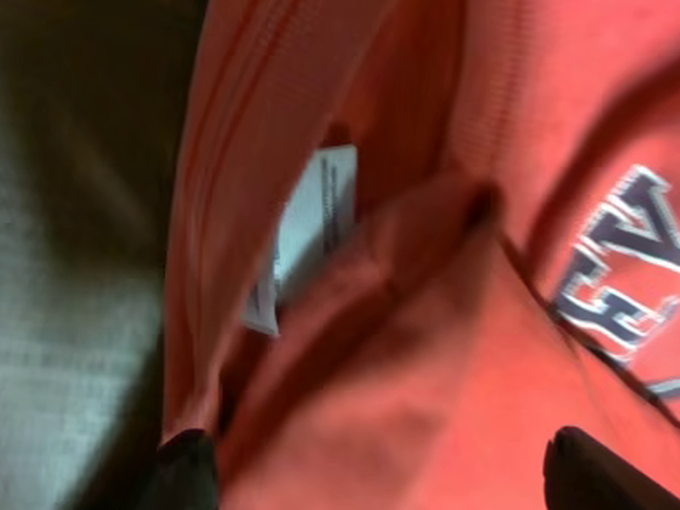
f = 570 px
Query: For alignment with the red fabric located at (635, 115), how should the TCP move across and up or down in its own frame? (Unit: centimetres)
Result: right: 6.4 centimetres and up: 4.2 centimetres
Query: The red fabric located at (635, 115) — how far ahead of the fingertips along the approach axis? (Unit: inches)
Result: 2.9 inches
